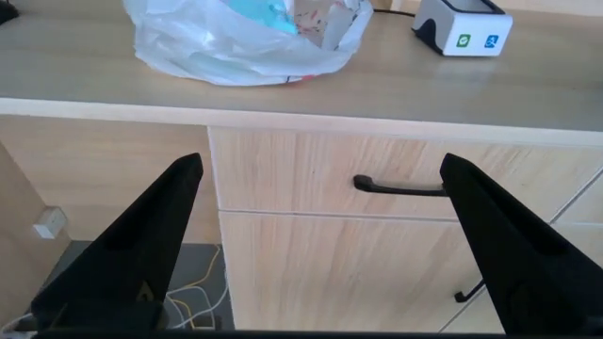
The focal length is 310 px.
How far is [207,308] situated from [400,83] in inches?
39.68

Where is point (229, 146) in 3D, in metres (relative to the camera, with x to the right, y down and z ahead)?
(-0.075, -0.033, 0.329)

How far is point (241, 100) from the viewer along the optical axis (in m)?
0.31

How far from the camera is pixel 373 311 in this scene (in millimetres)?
599

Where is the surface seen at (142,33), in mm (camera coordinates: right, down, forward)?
(-155, -142, 301)

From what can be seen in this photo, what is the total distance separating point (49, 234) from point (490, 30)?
1308mm

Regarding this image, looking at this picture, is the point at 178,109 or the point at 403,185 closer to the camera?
the point at 178,109

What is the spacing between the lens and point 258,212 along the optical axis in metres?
0.40

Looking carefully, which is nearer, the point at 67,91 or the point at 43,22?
the point at 67,91

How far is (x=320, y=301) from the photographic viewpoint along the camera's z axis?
0.57 metres

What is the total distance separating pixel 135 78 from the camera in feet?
1.09

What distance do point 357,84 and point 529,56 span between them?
0.31 metres

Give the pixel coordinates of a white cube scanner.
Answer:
(464,22)

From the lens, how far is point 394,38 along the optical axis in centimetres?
47.3

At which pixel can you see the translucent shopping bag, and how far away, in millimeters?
(226, 56), 283 millimeters

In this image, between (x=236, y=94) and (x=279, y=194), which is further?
(x=279, y=194)

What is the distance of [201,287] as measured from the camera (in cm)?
111.2

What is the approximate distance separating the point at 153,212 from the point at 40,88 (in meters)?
0.32

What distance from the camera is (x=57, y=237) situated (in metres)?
1.08
